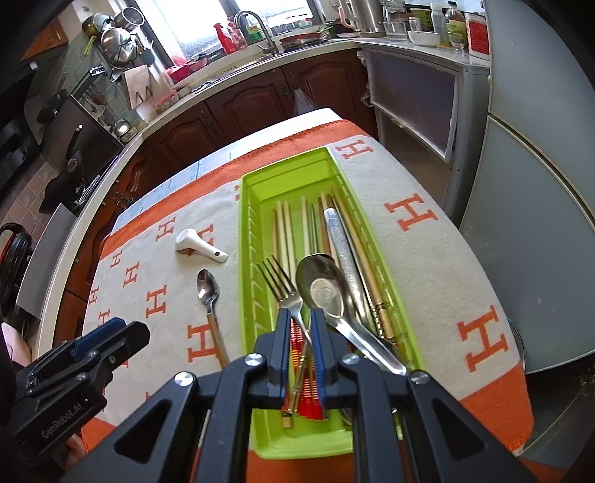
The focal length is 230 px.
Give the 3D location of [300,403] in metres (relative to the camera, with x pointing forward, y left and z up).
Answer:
(0.153, -0.001, -0.117)

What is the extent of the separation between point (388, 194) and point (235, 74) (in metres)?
0.92

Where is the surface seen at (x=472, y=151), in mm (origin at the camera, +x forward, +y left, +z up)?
(454, -493, 297)

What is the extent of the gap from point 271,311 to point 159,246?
0.26m

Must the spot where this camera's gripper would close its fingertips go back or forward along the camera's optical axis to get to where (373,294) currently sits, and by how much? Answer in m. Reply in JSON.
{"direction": "forward", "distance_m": 0.056}

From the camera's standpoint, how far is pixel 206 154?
3.215 ft

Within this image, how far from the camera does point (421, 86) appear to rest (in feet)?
1.56

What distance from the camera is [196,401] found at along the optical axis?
0.06 m

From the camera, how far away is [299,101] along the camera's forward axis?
84.8 centimetres

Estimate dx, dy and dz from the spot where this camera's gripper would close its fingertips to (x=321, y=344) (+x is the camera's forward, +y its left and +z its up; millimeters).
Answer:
(-39, -9, -1)

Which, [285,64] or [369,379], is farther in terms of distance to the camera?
[285,64]

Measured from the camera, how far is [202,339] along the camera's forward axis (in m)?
0.22

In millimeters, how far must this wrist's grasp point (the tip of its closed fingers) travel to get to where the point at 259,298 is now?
84

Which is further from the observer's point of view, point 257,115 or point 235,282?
point 257,115

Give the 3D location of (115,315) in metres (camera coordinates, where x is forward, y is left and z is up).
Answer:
(0.292, 0.319, -0.105)

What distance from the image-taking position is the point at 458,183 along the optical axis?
56.0 cm

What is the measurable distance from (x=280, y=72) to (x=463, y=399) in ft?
3.67

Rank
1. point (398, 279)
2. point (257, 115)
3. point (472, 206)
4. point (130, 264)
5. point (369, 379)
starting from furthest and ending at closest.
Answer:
point (257, 115), point (472, 206), point (130, 264), point (398, 279), point (369, 379)

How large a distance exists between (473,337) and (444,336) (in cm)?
2.8

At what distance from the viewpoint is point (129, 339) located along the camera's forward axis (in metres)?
0.12

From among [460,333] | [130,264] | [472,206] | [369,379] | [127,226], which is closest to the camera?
[369,379]

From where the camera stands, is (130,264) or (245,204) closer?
(245,204)

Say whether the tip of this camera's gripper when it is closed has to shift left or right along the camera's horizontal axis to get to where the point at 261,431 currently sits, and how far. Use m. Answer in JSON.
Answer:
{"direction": "left", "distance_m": 0.027}

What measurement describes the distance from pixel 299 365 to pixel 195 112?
107.9 cm

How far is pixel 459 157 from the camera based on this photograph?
1.602 feet

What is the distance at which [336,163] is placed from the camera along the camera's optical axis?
0.769 feet

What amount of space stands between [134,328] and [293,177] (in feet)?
0.82
